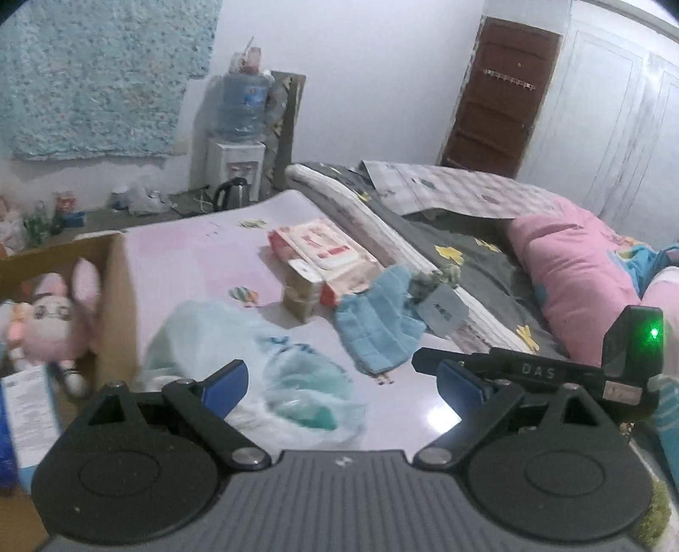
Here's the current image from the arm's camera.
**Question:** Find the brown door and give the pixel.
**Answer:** x=496, y=102

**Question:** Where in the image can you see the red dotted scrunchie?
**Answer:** Not in view

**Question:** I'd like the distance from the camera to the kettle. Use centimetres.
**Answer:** Approximately 143.8 cm

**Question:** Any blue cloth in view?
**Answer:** Yes

